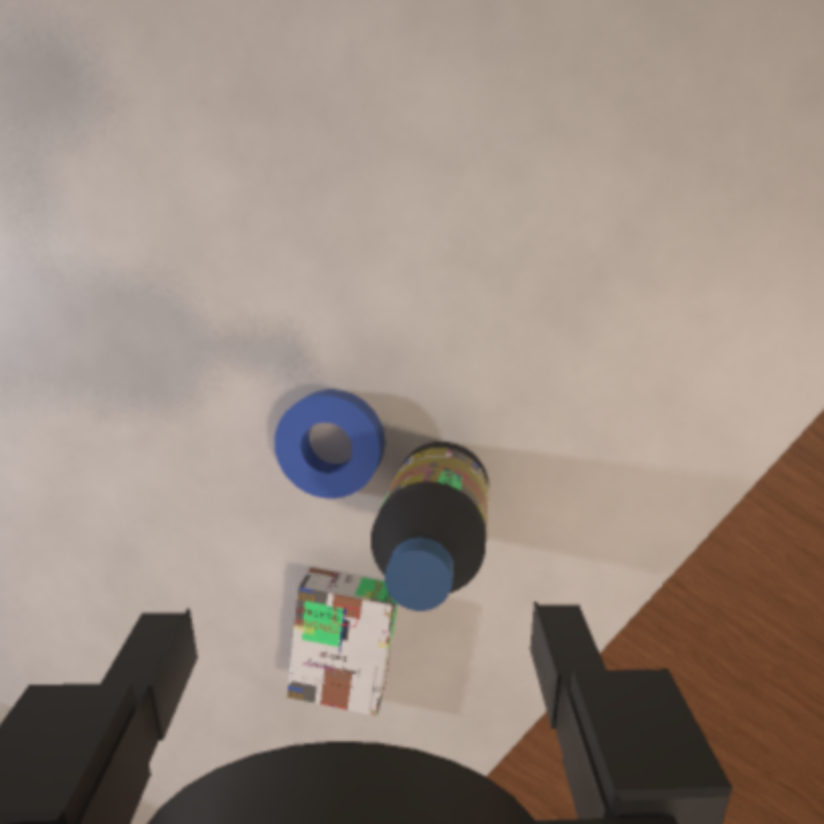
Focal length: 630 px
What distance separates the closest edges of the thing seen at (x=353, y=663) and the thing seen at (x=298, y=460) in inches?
2.3
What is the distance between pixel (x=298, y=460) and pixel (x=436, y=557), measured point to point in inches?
5.6
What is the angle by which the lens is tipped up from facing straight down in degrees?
16
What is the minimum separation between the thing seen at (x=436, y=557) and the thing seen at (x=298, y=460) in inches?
0.5
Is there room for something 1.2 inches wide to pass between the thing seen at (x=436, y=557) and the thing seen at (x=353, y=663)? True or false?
True.
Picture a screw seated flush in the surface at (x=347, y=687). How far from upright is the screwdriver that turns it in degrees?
0
